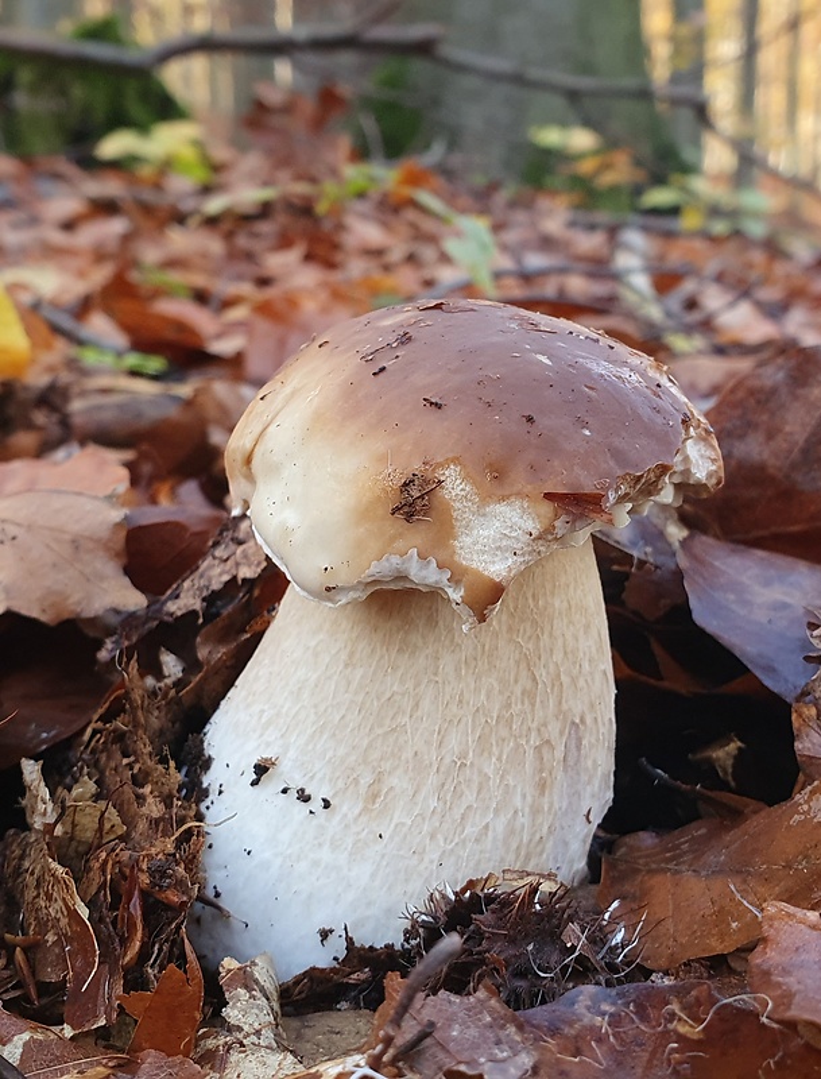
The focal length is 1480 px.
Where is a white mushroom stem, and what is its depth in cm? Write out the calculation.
Pixel: (405, 758)
Edges: (194, 928), (603, 625)
Apparent size = sqrt((603 - 194)^2 + (928 - 625)^2) = 509 px
True size: about 8.7 cm
Distance from the camera = focal length * true size / apparent size = 1480 * 8.7 / 509 = 25.3 cm
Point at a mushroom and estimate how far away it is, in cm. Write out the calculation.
Pixel: (388, 602)
Edges: (291, 974), (534, 316)
Apparent size = sqrt((534 - 291)^2 + (974 - 316)^2) = 701 px
True size: about 11.9 cm
Distance from the camera = focal length * true size / apparent size = 1480 * 11.9 / 701 = 25.1 cm
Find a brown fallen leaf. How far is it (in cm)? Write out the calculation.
Pixel: (752, 606)
Edges: (693, 532), (809, 676)
Apparent size = sqrt((809 - 693)^2 + (676 - 532)^2) = 185 px
True size: about 3.5 cm
Distance from the camera = focal length * true size / apparent size = 1480 * 3.5 / 185 = 28.0 cm
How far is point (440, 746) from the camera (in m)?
0.251
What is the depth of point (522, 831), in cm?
25.3
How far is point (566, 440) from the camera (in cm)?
22.7
